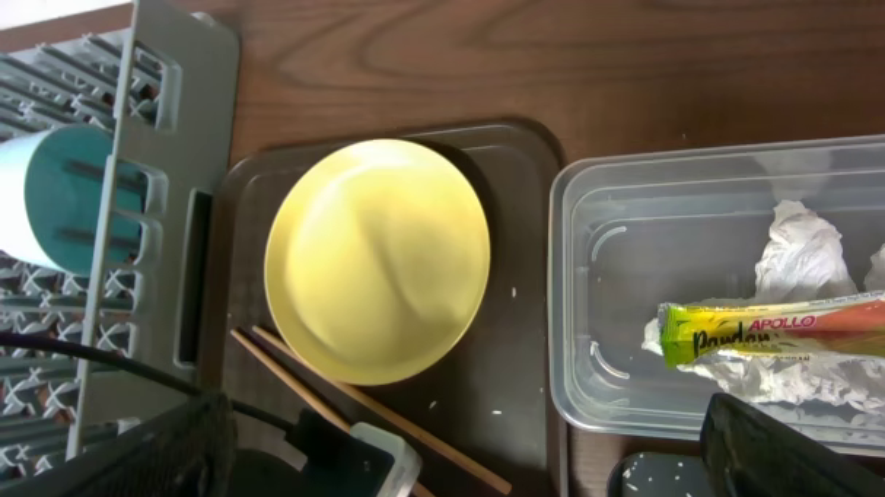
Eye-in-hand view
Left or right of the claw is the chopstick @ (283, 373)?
Left.
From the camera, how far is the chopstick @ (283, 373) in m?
About 0.381 meters.
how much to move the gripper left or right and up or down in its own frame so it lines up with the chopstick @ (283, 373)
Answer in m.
Left 0.146 meters / down 0.171 meters.
